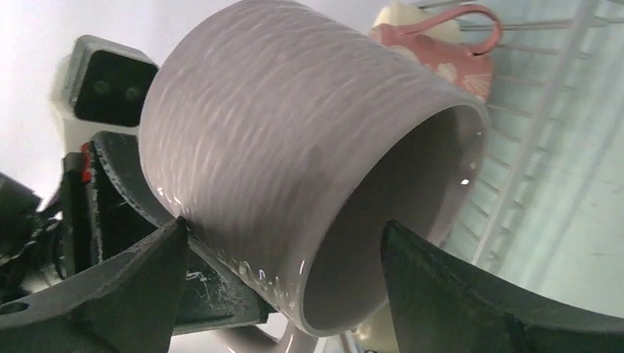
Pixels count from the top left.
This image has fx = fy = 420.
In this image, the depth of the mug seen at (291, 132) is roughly 108 mm.
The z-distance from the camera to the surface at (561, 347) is 54 mm.
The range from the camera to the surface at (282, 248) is 110 mm.
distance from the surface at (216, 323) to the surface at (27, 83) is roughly 666 mm
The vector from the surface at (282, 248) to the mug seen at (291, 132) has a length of 31 mm.
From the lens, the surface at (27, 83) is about 635 mm away.
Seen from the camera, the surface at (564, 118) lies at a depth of 373 mm.
